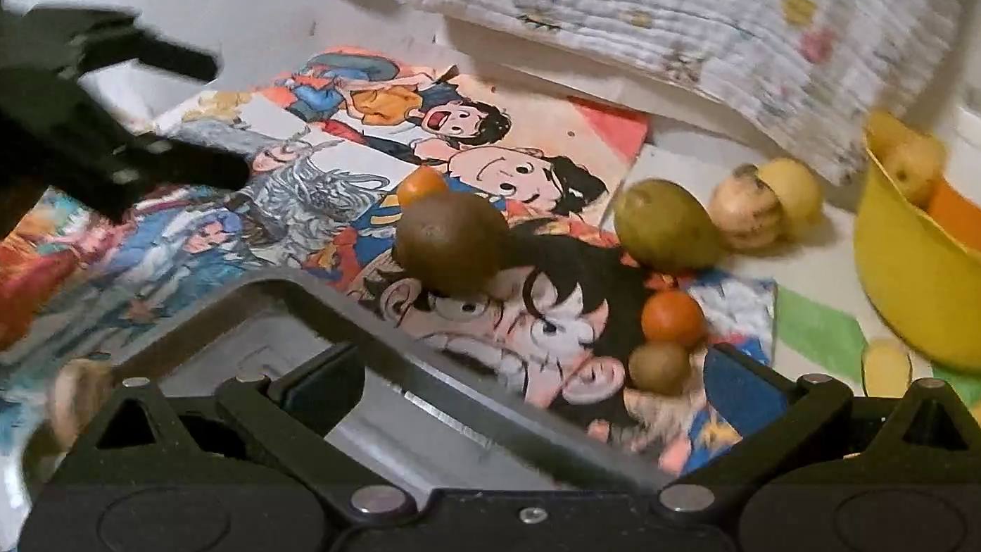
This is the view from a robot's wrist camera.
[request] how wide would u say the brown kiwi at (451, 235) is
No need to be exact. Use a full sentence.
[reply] The breadth of the brown kiwi at (451, 235) is about 60 mm.
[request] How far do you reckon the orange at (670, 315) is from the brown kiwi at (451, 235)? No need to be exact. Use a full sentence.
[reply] The orange at (670, 315) and the brown kiwi at (451, 235) sit about 119 mm from each other.
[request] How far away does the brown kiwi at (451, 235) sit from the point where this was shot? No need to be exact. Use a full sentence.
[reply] From where the picture was taken, the brown kiwi at (451, 235) is about 267 mm away.
